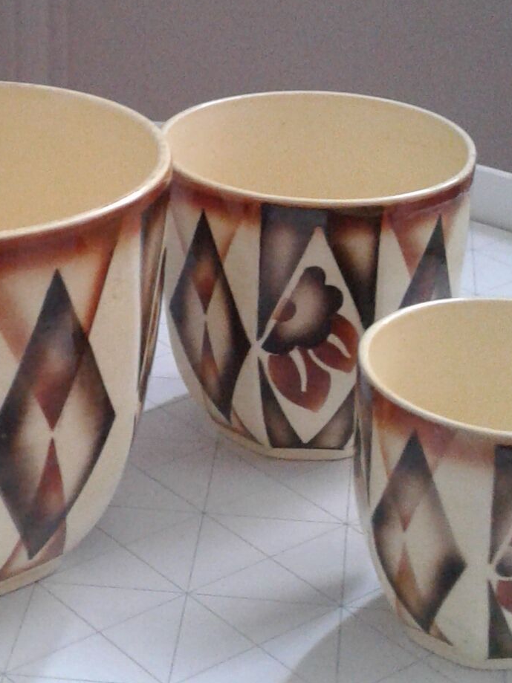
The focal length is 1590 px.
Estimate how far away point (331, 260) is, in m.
0.499
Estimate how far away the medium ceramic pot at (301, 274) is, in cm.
54.8
